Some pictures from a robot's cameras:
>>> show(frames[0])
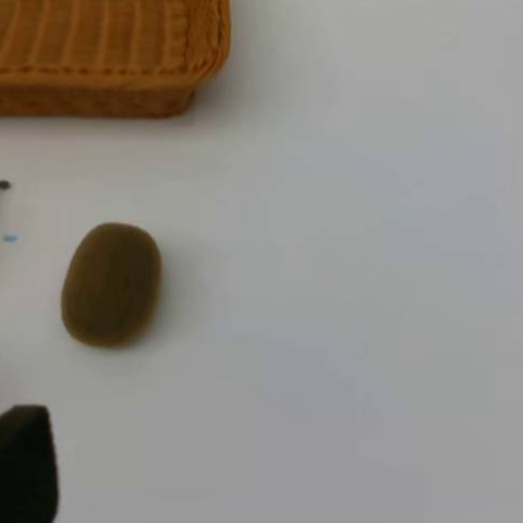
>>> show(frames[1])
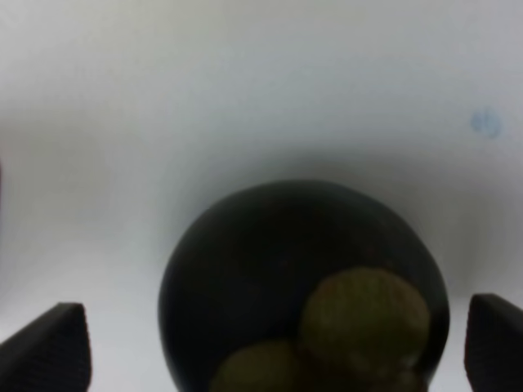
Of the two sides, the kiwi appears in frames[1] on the right.
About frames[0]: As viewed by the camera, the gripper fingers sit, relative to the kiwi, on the right.
